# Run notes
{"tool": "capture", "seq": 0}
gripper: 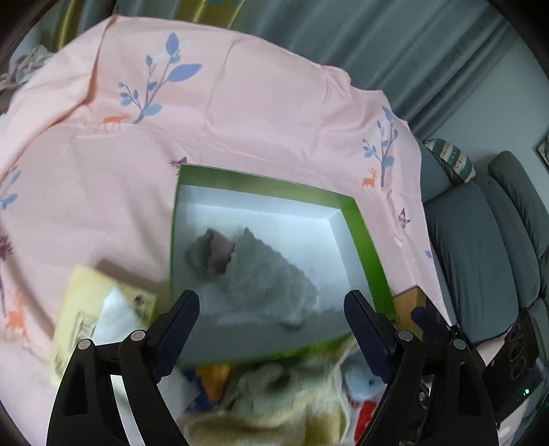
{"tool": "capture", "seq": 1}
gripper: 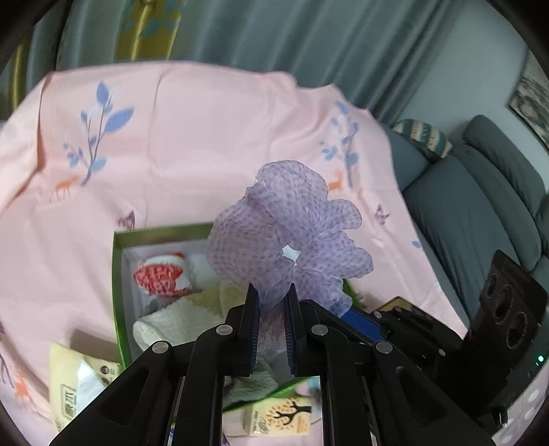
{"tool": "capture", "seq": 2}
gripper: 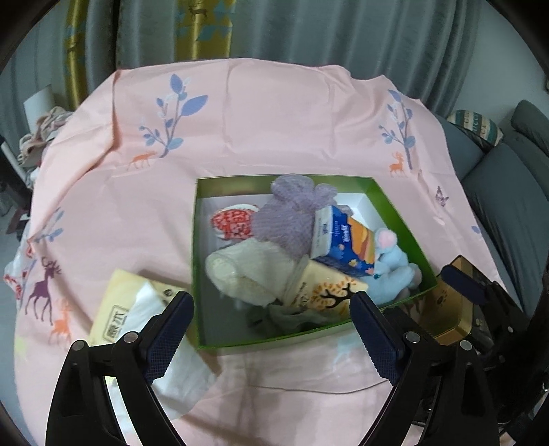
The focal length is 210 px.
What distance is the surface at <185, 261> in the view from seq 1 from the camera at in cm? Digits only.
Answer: 24.8
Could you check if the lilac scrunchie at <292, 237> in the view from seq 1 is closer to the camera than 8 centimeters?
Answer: No
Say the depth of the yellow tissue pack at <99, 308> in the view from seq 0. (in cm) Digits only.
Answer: 11.9
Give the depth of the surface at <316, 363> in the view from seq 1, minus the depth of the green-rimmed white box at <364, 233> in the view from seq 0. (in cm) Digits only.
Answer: -24.2
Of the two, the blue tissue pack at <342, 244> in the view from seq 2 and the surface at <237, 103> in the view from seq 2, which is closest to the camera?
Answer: blue tissue pack at <342, 244> in the view from seq 2
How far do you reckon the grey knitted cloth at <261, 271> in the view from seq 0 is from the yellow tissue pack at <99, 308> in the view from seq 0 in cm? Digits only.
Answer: 17.2
